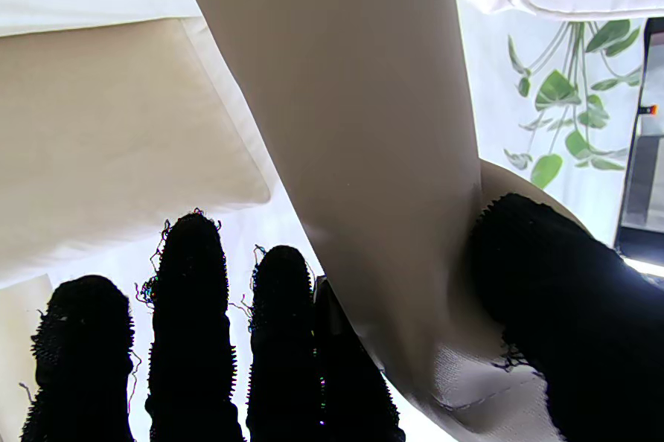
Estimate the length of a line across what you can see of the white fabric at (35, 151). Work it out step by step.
Physical span ≈ 21.5 cm
Edges: (17, 36), (53, 265)
Apparent span = √((53 - 17)² + (265 - 36)²) = 232 px
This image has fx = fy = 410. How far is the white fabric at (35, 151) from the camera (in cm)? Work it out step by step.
Depth = focal length · physical span / apparent span = 410 · 21.5 / 232 = 38.0 cm
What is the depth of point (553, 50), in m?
0.827
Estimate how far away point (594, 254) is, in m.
0.068
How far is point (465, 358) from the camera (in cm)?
9.1
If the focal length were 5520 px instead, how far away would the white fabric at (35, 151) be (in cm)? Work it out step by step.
Depth = focal length · physical span / apparent span = 5520 · 21.5 / 232 = 511.6 cm
